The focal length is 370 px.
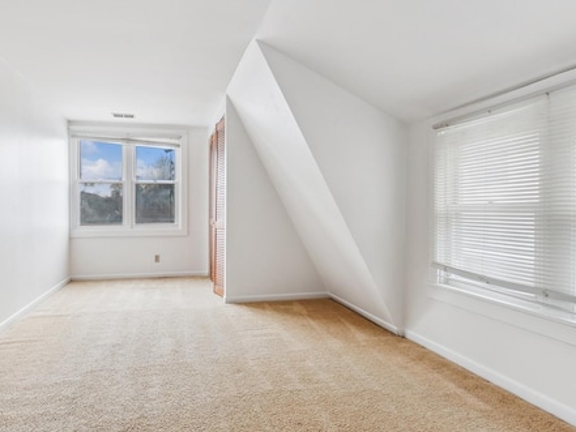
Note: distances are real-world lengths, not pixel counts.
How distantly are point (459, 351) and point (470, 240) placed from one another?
0.77 metres

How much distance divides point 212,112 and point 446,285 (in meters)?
3.50

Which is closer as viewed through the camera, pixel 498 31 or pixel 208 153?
pixel 498 31

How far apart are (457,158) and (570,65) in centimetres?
86

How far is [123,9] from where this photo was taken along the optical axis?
2180mm

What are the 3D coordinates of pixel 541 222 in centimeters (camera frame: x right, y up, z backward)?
(136, -3, -220)

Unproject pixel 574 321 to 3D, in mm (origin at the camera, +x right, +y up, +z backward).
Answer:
(1393, -518, -2017)

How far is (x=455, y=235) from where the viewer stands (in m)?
2.80

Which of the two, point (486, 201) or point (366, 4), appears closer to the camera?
point (366, 4)

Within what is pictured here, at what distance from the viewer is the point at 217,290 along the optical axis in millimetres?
4541

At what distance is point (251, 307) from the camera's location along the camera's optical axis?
13.2 feet

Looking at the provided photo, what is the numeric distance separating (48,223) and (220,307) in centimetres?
228

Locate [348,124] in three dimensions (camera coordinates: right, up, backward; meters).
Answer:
(0.46, 0.73, -2.98)

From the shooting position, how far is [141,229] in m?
5.49

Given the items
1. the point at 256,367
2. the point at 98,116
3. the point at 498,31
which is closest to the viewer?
the point at 498,31

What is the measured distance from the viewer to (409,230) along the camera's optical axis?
3.19m

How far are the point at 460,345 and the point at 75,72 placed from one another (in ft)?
12.7

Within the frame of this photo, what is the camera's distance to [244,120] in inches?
158

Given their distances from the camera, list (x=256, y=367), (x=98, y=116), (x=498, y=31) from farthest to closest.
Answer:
(x=98, y=116)
(x=256, y=367)
(x=498, y=31)

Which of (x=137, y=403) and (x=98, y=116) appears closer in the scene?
(x=137, y=403)

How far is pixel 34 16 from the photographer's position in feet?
7.26

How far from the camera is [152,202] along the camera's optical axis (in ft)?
18.4

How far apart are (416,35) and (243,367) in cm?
230
